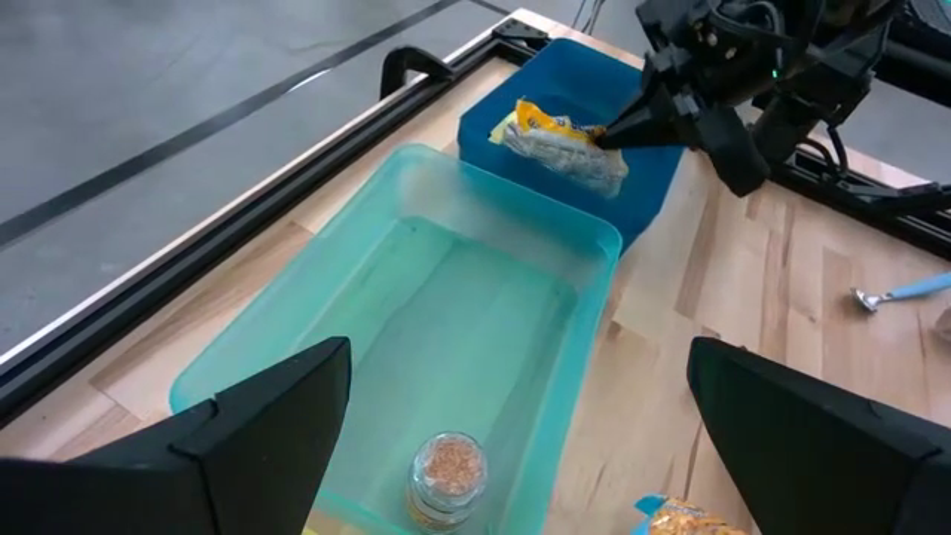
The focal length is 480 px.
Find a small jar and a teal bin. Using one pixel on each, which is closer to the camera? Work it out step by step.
Small jar: at (450, 467), depth: about 23.4 cm
Teal bin: at (453, 272), depth: about 39.1 cm
Comparison: 23.4 < 39.1
Closer to the camera: small jar
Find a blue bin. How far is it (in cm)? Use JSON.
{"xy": [580, 83], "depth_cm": 58.9}
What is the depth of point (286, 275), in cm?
28.5
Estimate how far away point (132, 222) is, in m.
1.426
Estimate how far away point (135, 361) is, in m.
0.295
